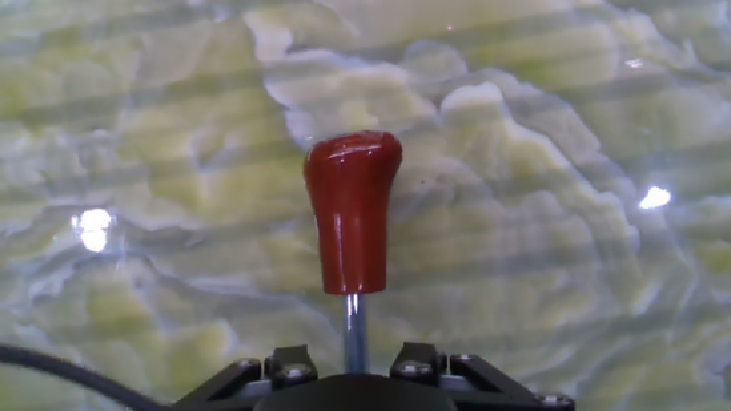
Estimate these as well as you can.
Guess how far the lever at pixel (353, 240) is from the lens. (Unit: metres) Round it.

0.26 metres

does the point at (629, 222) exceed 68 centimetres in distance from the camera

no

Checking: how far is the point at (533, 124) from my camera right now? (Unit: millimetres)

309 millimetres

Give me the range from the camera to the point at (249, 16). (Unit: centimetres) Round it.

32 centimetres

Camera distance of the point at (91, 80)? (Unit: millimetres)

322 millimetres

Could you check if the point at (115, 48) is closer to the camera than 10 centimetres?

no

